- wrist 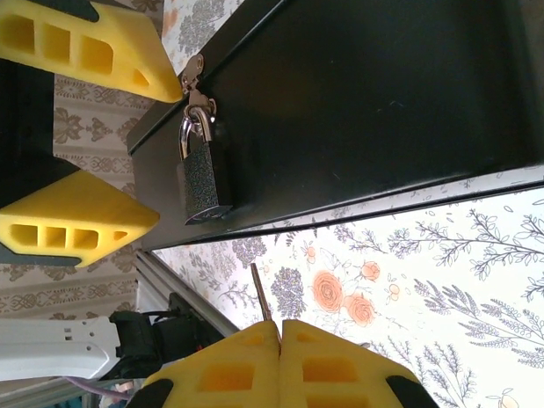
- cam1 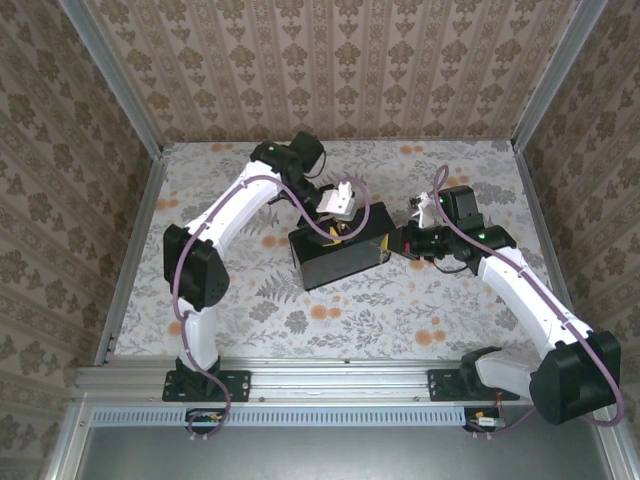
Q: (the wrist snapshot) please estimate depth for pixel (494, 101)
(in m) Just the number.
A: 0.070
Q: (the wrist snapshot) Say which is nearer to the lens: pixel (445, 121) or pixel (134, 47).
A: pixel (445, 121)
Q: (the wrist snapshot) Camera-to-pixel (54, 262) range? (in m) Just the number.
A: 0.153
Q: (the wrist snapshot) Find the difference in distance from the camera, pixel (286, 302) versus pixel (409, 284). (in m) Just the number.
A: 0.118
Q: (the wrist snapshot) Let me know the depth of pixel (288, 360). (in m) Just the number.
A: 0.069
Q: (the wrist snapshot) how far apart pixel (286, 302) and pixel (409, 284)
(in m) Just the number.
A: 0.158
